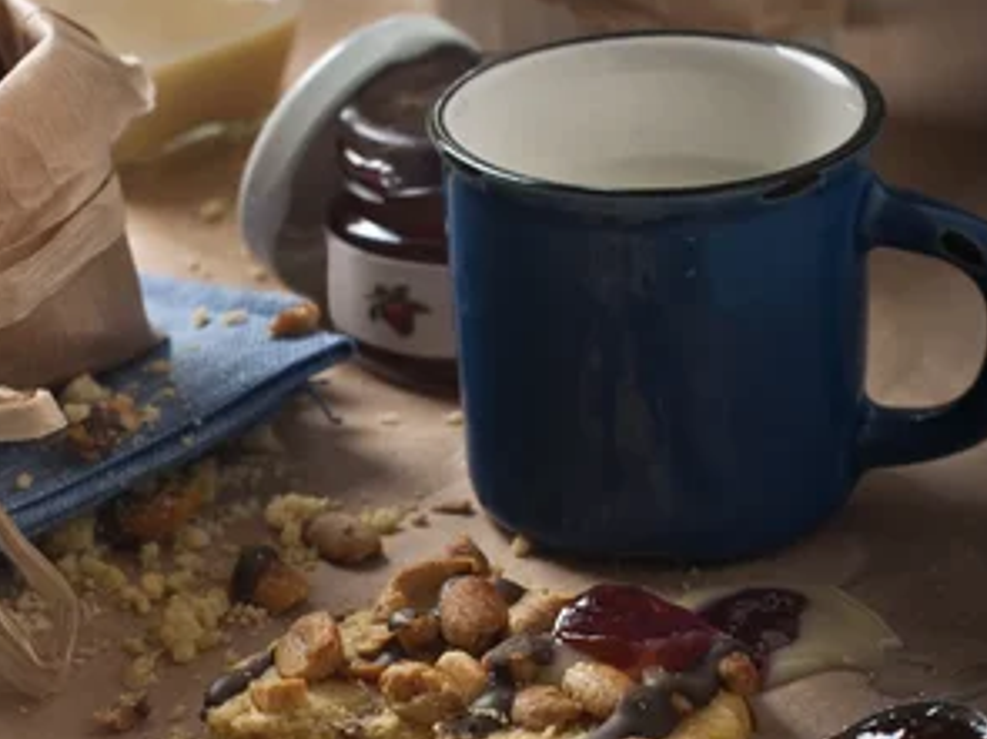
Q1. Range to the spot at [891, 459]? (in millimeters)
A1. 745 mm.

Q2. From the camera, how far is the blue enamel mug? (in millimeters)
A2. 707 mm.

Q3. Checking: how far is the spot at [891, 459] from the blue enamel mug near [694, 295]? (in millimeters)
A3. 59 mm.

